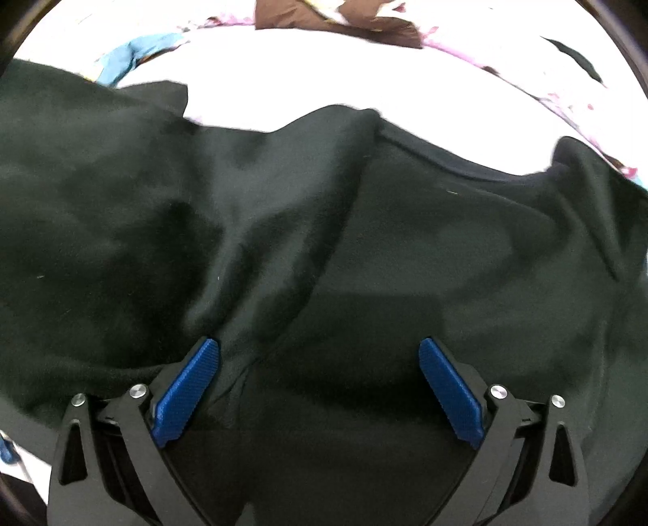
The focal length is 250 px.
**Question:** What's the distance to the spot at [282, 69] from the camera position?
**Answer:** ~25.4 cm.

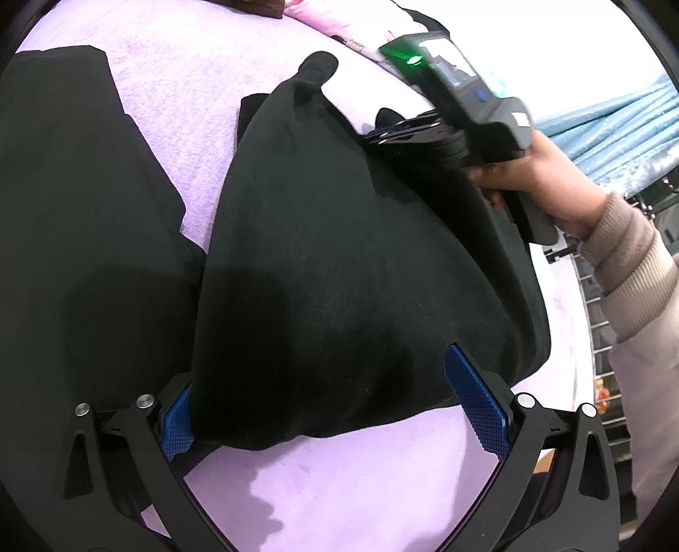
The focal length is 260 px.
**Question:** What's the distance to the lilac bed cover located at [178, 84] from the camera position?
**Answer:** ~18.6 cm.

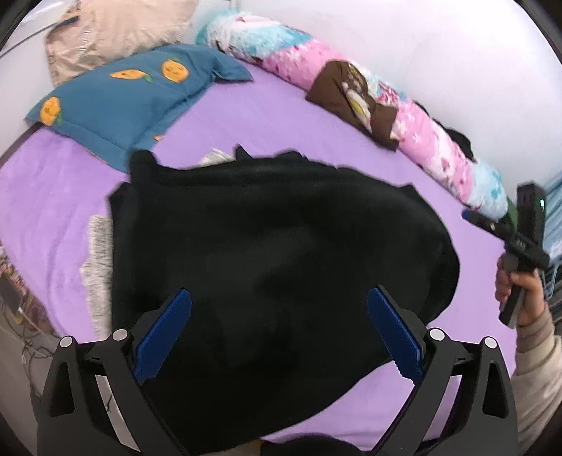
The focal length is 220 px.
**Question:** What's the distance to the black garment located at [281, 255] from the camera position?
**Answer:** ~21.7 cm.

